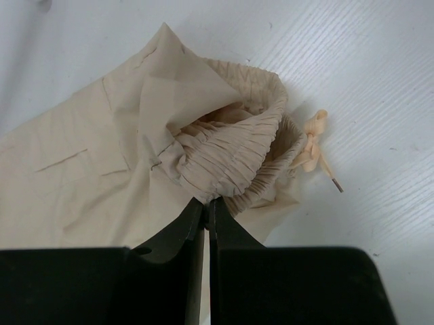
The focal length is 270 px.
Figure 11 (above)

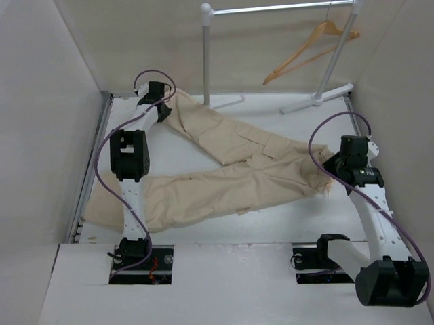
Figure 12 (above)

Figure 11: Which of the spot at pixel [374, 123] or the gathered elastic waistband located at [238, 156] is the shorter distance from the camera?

The gathered elastic waistband located at [238, 156], I think.

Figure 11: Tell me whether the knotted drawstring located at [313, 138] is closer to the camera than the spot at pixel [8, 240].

yes

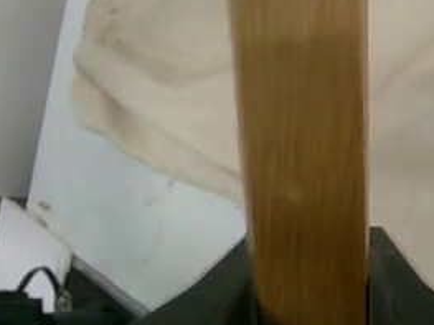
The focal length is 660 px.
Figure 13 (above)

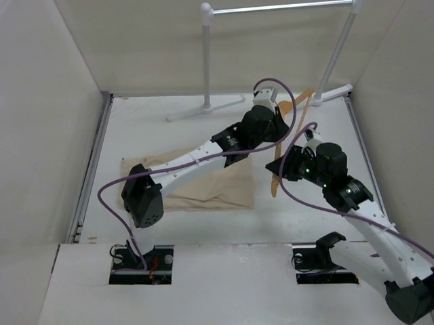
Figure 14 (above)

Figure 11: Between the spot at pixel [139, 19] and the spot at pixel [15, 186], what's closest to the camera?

The spot at pixel [139, 19] is the nearer one.

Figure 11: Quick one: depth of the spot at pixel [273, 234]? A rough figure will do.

Roughly 29 centimetres.

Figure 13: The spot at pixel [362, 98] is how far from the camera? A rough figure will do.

Somewhere near 9 centimetres.

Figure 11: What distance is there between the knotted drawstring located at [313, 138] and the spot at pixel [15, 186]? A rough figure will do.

Just about 47 centimetres.

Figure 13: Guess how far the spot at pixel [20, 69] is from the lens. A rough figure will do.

I'd estimate 84 centimetres.

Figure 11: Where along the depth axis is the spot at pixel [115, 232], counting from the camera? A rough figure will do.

Maybe 36 centimetres.

